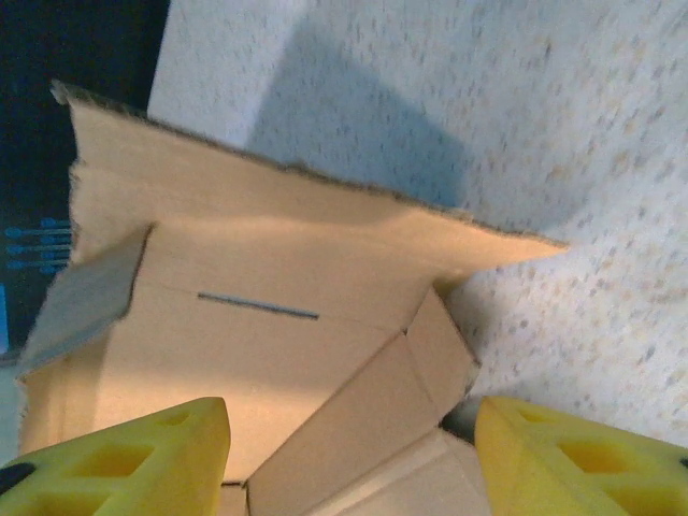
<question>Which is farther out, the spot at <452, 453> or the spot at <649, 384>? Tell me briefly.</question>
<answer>The spot at <452, 453>.</answer>
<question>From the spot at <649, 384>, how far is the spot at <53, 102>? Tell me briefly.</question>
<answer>About 22.5in.</answer>
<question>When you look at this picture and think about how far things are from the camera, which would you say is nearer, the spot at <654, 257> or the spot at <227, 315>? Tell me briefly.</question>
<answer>The spot at <654, 257> sits closer.</answer>
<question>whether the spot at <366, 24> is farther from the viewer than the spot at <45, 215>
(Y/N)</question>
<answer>N</answer>
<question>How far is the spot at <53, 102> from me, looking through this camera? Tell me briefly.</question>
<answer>Roughly 18.0in.</answer>
